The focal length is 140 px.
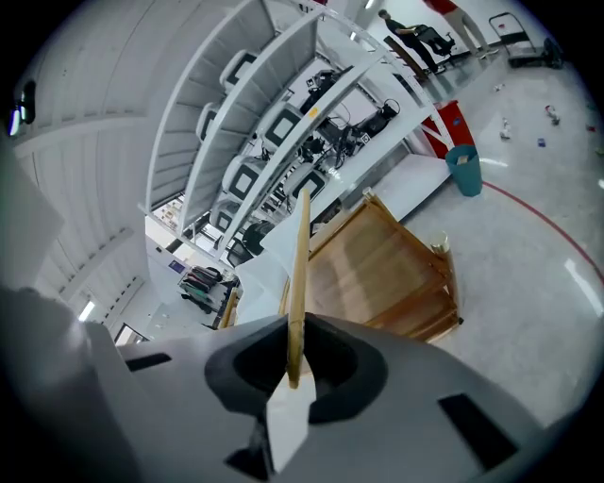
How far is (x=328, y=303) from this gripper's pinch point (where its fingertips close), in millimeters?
222

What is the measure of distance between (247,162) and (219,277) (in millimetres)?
4023

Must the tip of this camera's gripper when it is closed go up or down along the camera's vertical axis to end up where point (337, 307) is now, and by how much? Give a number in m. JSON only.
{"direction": "down", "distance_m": 0.074}

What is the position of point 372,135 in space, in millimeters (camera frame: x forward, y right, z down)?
(826, 526, -802)

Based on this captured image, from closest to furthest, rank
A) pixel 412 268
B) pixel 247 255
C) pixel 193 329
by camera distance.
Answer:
1. pixel 412 268
2. pixel 247 255
3. pixel 193 329

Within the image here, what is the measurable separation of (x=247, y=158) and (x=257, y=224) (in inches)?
25.81

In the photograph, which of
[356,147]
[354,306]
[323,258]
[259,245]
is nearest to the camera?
[354,306]

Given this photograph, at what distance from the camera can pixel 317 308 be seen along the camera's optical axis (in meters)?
0.320

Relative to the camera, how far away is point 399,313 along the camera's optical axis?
6.56 inches

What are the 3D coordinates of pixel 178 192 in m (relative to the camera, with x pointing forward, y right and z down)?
(1.303, -1.398, -0.604)

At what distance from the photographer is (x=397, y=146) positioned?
3.418ft

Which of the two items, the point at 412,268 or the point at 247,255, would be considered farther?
the point at 247,255

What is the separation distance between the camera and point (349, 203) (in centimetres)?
145.6

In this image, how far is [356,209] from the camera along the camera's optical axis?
379 millimetres

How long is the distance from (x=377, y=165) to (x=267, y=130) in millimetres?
1060

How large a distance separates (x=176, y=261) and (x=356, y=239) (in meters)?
5.121

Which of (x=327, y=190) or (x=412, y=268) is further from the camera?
(x=327, y=190)

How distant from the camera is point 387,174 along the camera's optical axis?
119.6 centimetres

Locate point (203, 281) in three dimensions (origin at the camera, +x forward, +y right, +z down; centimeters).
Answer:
(346.5, -267.9, 100.9)

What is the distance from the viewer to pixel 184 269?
3.606m

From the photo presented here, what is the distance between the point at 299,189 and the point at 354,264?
835 mm

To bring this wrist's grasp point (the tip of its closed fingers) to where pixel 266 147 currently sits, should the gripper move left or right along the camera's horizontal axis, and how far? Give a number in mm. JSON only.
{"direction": "left", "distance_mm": 220}

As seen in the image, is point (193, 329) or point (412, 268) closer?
point (412, 268)

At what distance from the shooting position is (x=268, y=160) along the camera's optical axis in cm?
95.1

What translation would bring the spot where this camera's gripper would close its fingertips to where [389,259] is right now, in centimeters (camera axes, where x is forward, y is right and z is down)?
(12.1, 16.4, -2.7)

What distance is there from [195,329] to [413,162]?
480.2 centimetres

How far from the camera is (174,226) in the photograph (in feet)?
3.446
